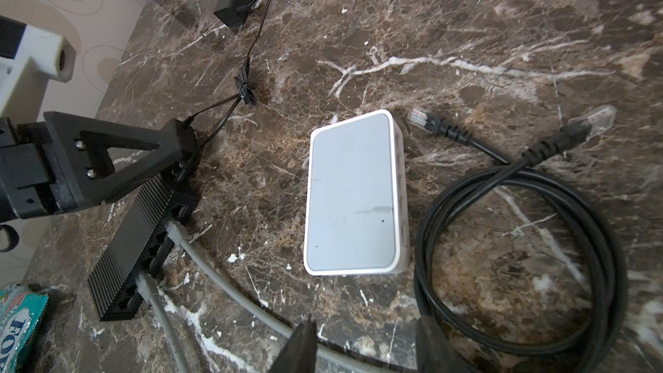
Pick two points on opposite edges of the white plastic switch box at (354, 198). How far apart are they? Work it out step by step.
Actual size ~ 10.2 cm
Edges: (352, 117), (357, 274)
Size in pixels = sqrt((357 - 352)**2 + (274 - 117)**2) = 157 px
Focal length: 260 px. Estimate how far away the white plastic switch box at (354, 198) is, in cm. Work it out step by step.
Depth = focal length * actual size / size in pixels = 260 * 10.2 / 157 = 16.9 cm
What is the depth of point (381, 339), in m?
0.163
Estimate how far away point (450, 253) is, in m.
0.160
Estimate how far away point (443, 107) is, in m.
0.190
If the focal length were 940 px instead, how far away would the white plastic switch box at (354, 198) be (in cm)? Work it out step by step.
Depth = focal length * actual size / size in pixels = 940 * 10.2 / 157 = 61.1 cm
